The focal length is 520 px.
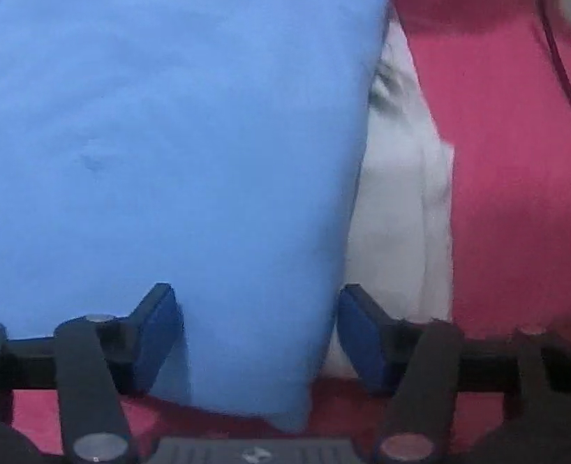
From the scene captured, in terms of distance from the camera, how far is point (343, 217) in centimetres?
19.4

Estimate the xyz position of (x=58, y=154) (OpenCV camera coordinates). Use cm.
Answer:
(-10.3, -3.3, 21.9)

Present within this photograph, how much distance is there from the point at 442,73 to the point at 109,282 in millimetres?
181

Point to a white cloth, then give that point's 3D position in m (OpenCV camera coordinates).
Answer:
(419, 199), at (0.053, -0.012, 0.203)

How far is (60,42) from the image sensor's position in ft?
0.85

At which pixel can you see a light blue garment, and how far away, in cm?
(125, 116), 22.7 cm

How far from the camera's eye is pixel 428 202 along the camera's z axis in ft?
0.67

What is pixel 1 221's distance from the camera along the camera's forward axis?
0.20 m

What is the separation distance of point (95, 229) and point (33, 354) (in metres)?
0.12

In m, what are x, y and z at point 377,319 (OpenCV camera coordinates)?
(0.020, 0.020, 0.113)

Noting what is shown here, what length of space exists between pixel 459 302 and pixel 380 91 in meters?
0.10

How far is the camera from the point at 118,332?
10.3 cm

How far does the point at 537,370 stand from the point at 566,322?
113 millimetres

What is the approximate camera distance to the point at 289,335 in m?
0.17

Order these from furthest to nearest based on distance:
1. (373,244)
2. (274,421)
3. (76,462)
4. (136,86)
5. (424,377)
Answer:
1. (136,86)
2. (373,244)
3. (274,421)
4. (424,377)
5. (76,462)

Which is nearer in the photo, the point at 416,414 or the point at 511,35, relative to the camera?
the point at 416,414

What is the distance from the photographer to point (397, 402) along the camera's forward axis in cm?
7.5

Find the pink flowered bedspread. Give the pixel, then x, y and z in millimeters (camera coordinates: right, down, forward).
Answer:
(565, 151), at (126, -33, 208)

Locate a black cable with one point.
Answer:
[559, 64]

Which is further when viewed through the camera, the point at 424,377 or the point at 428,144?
the point at 428,144

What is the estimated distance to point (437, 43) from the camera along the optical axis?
25.2 cm
